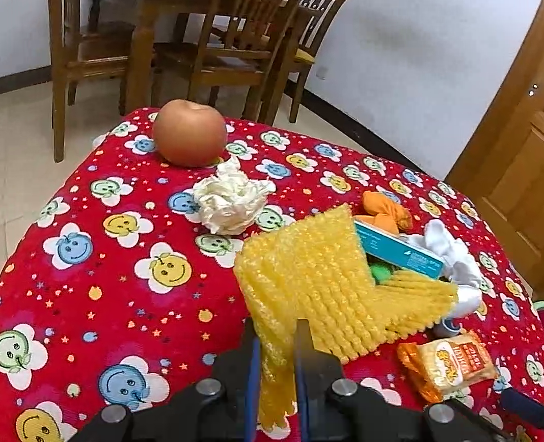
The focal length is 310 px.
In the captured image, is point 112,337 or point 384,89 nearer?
point 112,337

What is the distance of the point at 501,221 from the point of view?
151.6 centimetres

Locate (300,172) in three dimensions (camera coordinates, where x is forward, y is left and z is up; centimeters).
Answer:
(35.2, -3.2, 5.5)

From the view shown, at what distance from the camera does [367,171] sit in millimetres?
403

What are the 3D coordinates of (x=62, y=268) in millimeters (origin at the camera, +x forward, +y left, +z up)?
(176, 141, -29)

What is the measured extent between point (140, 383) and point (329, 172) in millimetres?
306

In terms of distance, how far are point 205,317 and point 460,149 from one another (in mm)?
1748

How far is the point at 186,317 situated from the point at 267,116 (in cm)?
149.3

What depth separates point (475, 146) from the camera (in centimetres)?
140.1

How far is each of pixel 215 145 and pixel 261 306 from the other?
217 millimetres

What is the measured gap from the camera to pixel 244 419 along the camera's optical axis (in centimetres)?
6.4

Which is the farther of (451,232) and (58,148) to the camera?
(58,148)

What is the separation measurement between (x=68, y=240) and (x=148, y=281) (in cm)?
7.2

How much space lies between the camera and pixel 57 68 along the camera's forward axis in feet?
2.782

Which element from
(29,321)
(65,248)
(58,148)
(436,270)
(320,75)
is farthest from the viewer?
(320,75)

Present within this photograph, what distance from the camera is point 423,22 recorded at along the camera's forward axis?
138.9 cm

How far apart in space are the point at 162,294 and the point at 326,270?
11.0cm

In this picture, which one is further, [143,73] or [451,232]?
[143,73]

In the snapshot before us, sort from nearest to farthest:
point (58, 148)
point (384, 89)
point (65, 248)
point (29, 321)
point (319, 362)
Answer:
1. point (319, 362)
2. point (29, 321)
3. point (65, 248)
4. point (58, 148)
5. point (384, 89)

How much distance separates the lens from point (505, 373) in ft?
0.673

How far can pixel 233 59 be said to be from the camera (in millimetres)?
1189

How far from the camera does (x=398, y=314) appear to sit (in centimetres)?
15.2

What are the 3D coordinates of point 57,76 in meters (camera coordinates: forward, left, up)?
(0.869, 0.789, 0.551)
